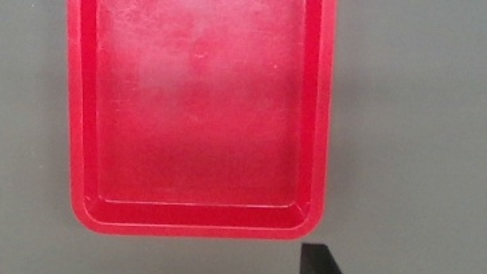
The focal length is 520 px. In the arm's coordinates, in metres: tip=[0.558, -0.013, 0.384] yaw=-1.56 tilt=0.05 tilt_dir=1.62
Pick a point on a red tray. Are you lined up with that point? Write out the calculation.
Red tray: at (203, 11)
Spot straight below the gripper: (190, 79)
Gap right in the image: about 0.015 m
Gap up in the image: about 0.072 m
Image right, in the arm's axes = (cos(yaw), sin(yaw)) = (cos(-1.56), sin(-1.56)) = (0.011, -1.000)
Image up, in the arm's axes = (-sin(yaw), cos(yaw)) = (1.000, 0.011)
Move = gap right * image right + gap up * image up = 0.015 * (0.011, -1.000) + 0.072 * (1.000, 0.011) = (0.072, -0.014) m
Target = tip + move = (0.558, -0.013) + (0.072, -0.014) = (0.630, -0.027) m
Distance to move = sqrt(0.072^2 + (-0.014)^2) = 0.073 m
Lined up (within 0.02 m)? 0.073 >= 0.02, so no
